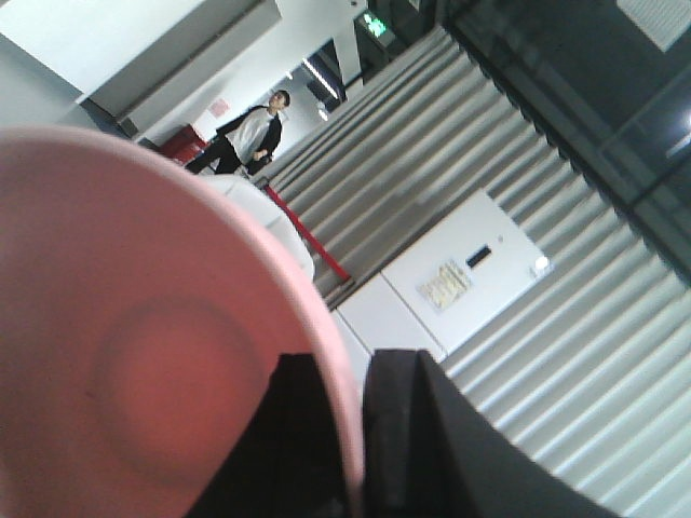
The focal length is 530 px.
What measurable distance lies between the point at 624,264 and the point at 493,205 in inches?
44.85

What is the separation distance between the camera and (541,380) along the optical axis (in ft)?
11.342

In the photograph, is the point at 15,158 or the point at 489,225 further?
the point at 489,225

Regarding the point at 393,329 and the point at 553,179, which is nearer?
the point at 393,329

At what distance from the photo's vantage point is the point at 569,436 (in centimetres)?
336.8

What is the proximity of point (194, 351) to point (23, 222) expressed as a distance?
0.178 feet

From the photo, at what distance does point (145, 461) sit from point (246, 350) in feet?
0.142

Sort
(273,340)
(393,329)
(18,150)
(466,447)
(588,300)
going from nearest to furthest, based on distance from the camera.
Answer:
(466,447), (18,150), (273,340), (393,329), (588,300)

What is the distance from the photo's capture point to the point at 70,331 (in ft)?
0.491

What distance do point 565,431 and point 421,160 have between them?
2037 millimetres

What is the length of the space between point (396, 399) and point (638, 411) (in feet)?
12.605

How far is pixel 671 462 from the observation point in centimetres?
324.6

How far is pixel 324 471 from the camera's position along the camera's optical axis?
7.9 cm

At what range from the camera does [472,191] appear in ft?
12.376

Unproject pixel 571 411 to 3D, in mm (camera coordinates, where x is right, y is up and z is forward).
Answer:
(1449, -1045, 3390)

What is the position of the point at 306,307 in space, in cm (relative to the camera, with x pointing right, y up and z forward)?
(-0.6, -1.0, 8.9)

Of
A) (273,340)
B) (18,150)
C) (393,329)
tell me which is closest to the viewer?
(18,150)

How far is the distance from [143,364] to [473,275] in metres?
2.919

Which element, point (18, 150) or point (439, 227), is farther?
point (439, 227)

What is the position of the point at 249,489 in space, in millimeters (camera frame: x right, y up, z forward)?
(-12, -32, 72)

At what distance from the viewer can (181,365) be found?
5.96 inches

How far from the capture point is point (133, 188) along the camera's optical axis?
0.124 m

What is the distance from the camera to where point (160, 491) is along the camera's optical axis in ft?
0.480
